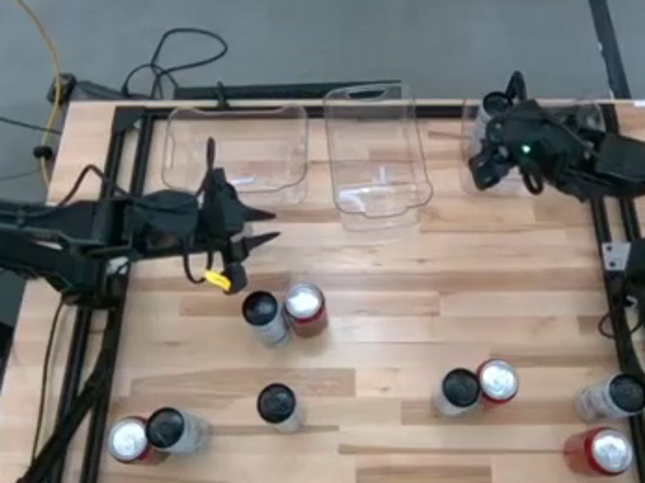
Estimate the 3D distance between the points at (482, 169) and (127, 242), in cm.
50.4
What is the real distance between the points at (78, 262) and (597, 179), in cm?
74.6
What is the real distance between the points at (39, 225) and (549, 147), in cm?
65.2
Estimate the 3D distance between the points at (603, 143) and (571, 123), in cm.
14.8
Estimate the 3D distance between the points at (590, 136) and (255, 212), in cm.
48.4
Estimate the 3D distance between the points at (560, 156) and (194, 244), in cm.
50.2
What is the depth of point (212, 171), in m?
0.864
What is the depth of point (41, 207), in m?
0.752
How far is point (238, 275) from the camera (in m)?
0.820
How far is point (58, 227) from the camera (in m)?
0.749
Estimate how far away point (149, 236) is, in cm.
75.5
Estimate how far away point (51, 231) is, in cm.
74.4
